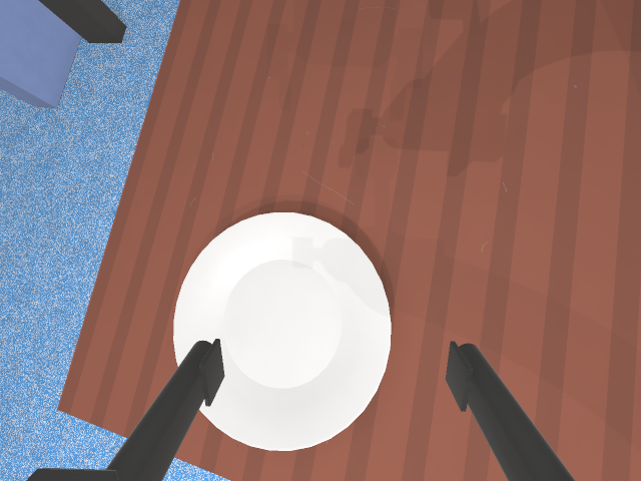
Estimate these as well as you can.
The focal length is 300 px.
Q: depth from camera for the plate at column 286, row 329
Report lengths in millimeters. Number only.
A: 334
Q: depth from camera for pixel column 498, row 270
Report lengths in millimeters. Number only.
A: 301
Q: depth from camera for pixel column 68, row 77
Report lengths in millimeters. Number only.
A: 1500
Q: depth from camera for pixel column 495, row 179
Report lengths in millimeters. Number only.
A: 317
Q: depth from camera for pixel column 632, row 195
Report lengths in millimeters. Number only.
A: 287
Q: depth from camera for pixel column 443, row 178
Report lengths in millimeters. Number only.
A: 329
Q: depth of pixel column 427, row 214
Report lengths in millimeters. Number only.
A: 326
